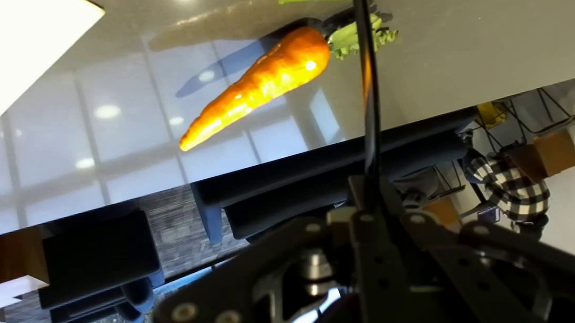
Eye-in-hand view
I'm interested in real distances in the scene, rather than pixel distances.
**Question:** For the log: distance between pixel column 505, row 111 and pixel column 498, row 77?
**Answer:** About 3.696 metres

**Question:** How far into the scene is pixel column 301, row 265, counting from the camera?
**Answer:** About 0.112 metres

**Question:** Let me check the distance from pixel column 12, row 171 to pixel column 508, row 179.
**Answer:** About 3.744 metres

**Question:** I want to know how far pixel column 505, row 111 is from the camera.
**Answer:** About 3.797 metres

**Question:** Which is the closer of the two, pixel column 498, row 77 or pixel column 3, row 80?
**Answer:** Pixel column 3, row 80

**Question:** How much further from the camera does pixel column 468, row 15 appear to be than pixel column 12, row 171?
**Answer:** About 0.052 metres

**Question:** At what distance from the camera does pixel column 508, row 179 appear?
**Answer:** About 3.359 metres

